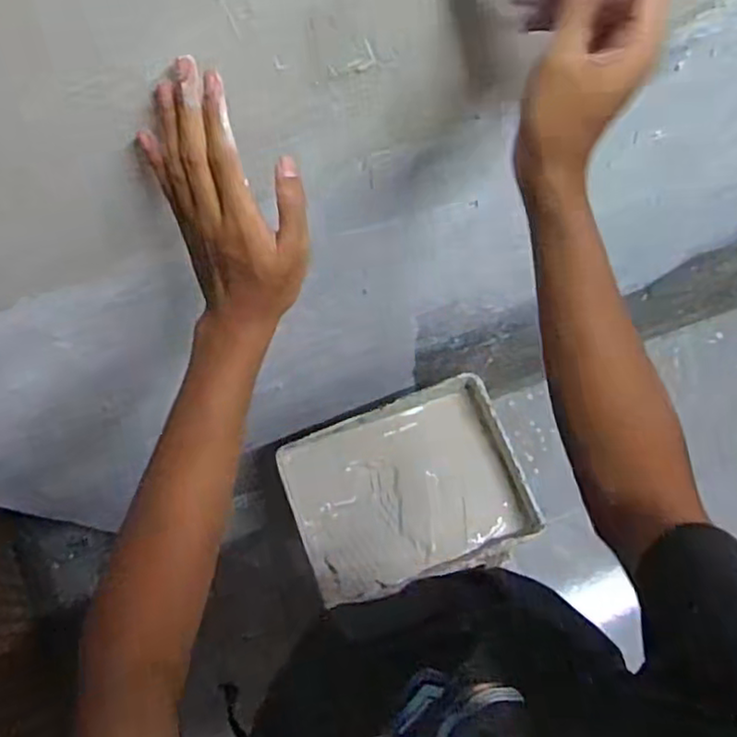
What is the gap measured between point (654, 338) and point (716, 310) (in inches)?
6.05

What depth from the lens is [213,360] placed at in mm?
469

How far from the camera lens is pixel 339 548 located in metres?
1.035

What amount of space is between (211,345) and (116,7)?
208 mm

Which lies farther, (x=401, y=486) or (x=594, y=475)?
(x=401, y=486)

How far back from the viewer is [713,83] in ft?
2.094

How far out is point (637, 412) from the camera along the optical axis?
18.06 inches

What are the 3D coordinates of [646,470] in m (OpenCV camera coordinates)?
(0.188, 0.069, 0.459)

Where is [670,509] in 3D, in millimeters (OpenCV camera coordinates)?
(203, 94, 453)

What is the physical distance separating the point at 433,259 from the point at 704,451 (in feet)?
4.002

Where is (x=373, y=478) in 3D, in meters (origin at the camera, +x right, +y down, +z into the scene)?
(0.008, 0.175, 1.074)

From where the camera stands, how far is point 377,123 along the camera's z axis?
51.6 centimetres

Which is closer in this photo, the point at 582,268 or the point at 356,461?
the point at 582,268

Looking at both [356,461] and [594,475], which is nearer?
[594,475]

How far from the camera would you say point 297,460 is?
1.067 m

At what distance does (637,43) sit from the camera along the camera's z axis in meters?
0.387

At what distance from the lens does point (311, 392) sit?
1.124 metres

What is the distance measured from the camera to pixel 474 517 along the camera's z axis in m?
1.056

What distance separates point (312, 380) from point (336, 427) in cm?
8.8

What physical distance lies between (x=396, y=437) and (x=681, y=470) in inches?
25.74

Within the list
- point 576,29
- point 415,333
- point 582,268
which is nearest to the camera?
point 576,29

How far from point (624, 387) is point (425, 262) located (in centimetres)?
37.1

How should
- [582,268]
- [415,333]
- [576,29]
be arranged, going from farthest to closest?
1. [415,333]
2. [582,268]
3. [576,29]
